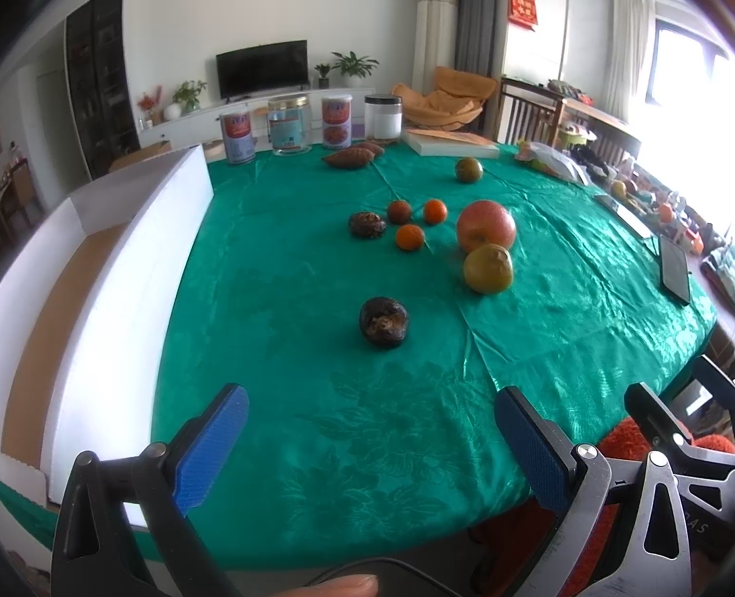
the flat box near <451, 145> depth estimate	570 mm
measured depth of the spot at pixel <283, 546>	132 mm
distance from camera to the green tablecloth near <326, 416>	201 mm
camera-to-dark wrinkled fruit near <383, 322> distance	233 mm
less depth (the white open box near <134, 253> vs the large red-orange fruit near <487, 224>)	the white open box
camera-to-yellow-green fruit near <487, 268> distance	263 mm
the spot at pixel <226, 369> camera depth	223 mm
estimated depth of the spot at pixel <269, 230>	363 mm
